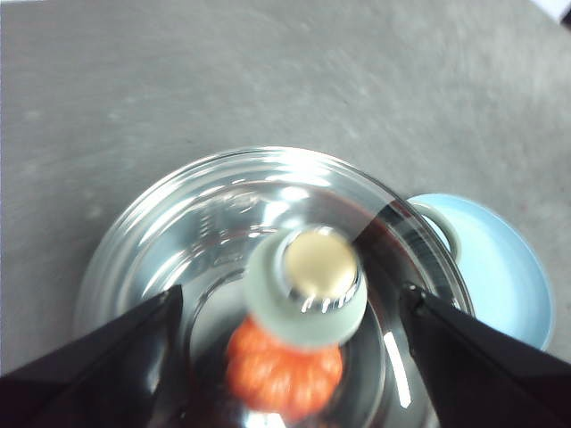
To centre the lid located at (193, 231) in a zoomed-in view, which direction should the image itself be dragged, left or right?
Right
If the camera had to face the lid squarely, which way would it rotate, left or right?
Left
